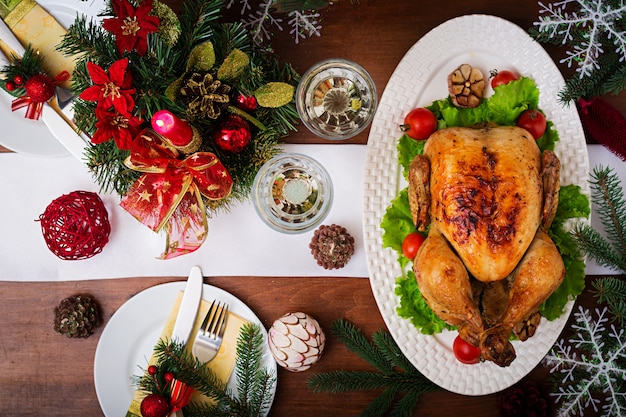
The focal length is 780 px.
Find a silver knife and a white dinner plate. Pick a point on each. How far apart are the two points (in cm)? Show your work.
Silver knife: at (188, 306), depth ~ 83.2 cm
White dinner plate: at (387, 180), depth ~ 82.8 cm
Gap across the image ~ 25.1 cm
Depth gap = 83.2 - 82.8 = 0.4 cm
Total distance = sqrt(gap across the image**2 + depth gap**2) = sqrt(25.1**2 + 0.4**2) = 25.1 cm
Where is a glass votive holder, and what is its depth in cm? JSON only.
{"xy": [336, 99], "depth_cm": 82.9}
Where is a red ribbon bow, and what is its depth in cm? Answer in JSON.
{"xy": [174, 191], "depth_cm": 75.1}
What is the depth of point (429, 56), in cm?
81.4
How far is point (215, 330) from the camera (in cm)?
83.3
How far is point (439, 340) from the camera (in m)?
0.83
